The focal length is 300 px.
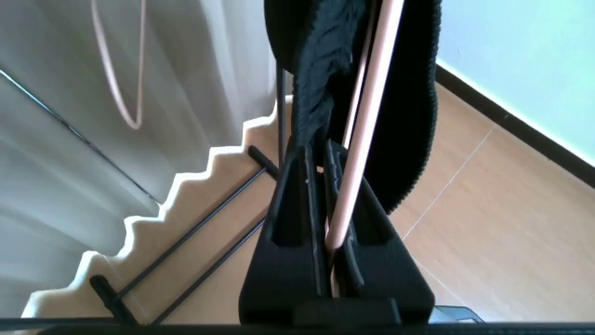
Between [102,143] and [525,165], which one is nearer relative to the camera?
[102,143]

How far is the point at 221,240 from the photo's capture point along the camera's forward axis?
1.143 meters

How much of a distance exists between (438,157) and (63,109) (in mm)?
1387

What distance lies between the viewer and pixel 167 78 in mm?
780

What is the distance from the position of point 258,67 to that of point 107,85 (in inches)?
19.57

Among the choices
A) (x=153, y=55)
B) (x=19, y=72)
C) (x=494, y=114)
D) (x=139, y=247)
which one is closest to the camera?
(x=19, y=72)

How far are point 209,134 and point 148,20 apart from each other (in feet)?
1.701

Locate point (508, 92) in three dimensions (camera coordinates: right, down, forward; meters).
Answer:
(0.966, -0.345, 1.360)

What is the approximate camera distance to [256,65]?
1.018m

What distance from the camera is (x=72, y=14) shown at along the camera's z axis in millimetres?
510

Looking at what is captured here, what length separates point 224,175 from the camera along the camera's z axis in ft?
4.116

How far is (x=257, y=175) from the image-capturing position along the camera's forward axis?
125.3cm

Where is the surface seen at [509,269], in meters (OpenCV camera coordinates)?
(0.861, 0.405, 1.207)

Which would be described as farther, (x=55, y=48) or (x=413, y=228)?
(x=413, y=228)

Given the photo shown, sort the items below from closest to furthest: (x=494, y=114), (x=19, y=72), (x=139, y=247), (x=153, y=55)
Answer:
(x=19, y=72) → (x=153, y=55) → (x=139, y=247) → (x=494, y=114)

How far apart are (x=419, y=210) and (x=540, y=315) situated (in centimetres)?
56.4

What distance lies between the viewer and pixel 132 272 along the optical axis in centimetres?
108.3

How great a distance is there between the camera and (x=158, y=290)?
3.482ft

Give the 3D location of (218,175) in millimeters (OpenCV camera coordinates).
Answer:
(-313, 28, 1254)

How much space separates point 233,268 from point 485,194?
1131 millimetres

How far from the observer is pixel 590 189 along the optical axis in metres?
1.366

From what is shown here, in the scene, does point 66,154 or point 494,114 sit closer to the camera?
point 66,154

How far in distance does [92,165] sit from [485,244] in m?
1.441
